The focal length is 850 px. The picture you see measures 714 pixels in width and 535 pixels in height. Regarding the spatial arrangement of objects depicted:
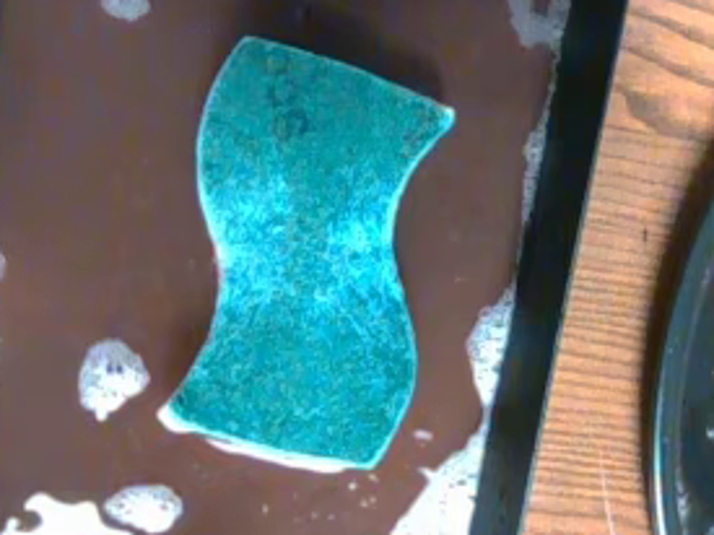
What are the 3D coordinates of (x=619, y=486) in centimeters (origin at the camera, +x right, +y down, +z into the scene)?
(9.5, 8.0, 29.6)

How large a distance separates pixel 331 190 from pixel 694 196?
5.40 inches

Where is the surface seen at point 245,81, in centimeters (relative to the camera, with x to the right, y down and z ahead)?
(-3.1, -5.3, 24.8)

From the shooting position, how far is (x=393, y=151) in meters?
0.253

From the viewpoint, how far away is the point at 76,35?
0.870 feet

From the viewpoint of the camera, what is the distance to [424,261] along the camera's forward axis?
0.921ft

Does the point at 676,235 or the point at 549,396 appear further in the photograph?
the point at 676,235

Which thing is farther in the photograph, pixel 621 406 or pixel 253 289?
pixel 621 406

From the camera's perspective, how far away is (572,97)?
277mm

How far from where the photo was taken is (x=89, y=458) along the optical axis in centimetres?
26.9

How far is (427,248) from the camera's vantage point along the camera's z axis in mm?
281

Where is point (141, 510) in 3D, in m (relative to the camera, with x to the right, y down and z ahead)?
(-0.067, 0.077, 0.272)

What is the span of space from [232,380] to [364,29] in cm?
11.9

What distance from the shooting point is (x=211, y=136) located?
0.249 metres

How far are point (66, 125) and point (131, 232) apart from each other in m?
0.037

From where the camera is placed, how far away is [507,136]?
0.283 m

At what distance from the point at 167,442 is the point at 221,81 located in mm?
113

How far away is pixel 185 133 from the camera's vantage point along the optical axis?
27.0 cm

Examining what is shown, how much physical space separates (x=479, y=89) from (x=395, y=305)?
8.0 cm

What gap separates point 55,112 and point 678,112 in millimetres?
208
